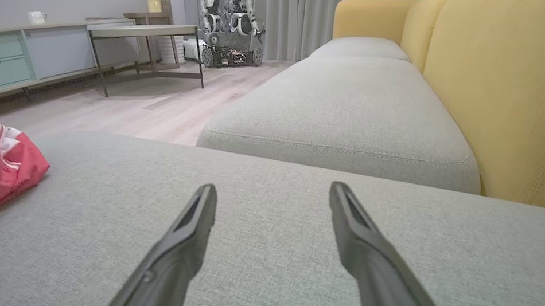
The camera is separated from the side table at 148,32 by 192.1 centimetres.
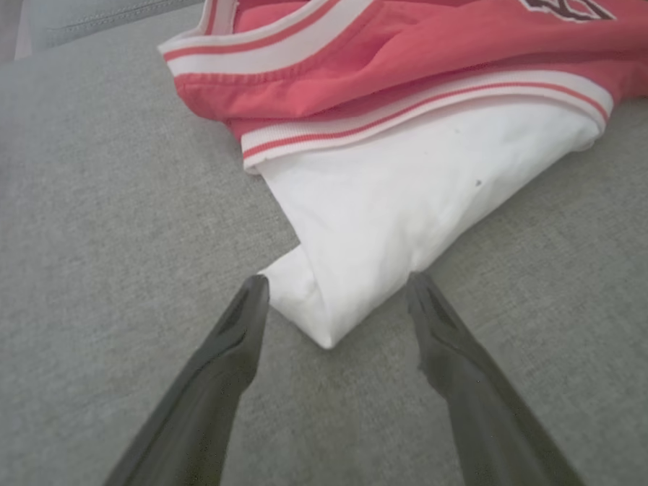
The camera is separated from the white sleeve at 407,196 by 12.3 centimetres.
